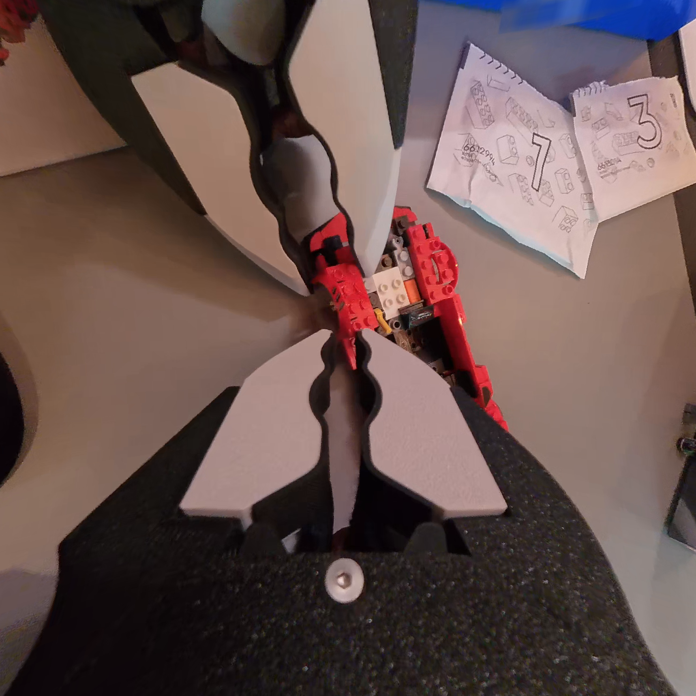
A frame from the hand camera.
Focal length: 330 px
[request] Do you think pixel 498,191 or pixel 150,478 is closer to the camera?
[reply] pixel 150,478
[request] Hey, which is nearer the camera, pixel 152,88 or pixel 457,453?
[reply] pixel 457,453
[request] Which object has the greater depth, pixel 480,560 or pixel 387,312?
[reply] pixel 387,312
